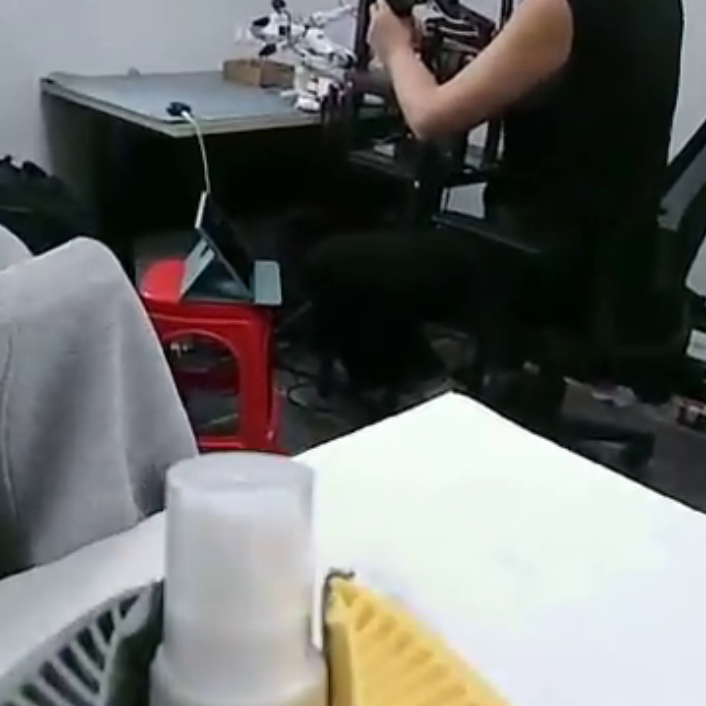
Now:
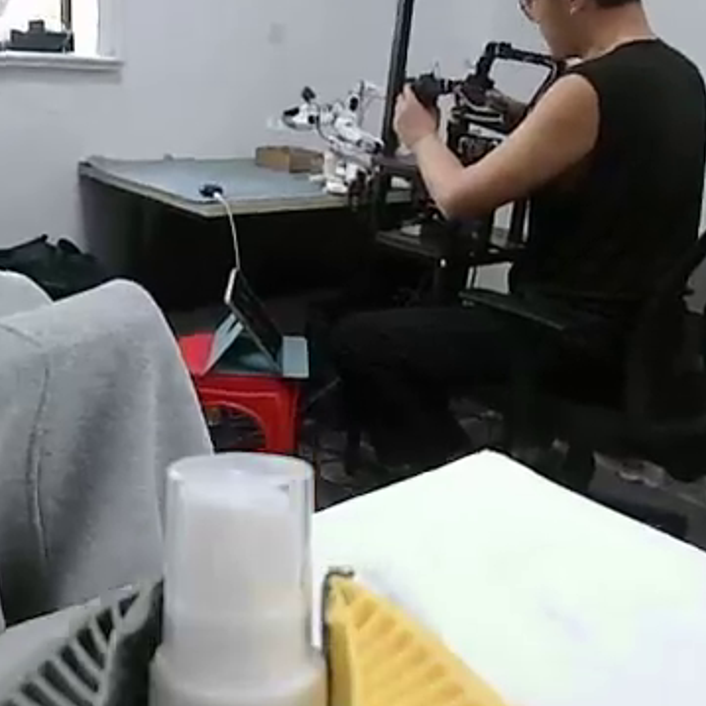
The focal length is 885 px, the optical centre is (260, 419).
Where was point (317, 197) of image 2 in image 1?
[288, 114]
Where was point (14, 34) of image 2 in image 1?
out of view
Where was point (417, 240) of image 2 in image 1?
[391, 160]
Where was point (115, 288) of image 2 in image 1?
[78, 247]
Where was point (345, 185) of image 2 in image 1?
[316, 102]
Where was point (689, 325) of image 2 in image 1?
[662, 245]
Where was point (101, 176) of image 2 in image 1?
[64, 93]
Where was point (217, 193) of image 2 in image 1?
[185, 112]
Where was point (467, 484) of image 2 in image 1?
[438, 431]
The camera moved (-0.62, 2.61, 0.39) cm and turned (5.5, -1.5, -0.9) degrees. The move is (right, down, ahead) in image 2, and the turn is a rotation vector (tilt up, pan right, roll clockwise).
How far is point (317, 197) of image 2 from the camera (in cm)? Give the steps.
Same point in image 1: (288, 114)
Lens distortion: small
With the camera's turn undone = (288, 114) rotated by (-5.5, 1.5, 0.9) degrees = (314, 207)
Parallax in y = 207 - 197 = 10 px
Pixels from centre = 207 - 419 = -212 px
Depth = (focal length * move down - pixels from centre * move ahead) / parallax = (885 * 2.61 - (-212) * 0.39) / 10 = (2309.85 - (-82.68)) / 10 = 2392.53 / 10 = 239.3 cm
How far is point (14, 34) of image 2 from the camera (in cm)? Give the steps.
Same point in image 1: out of view, so can't triangulate
Estimated depth: about 261.3 cm
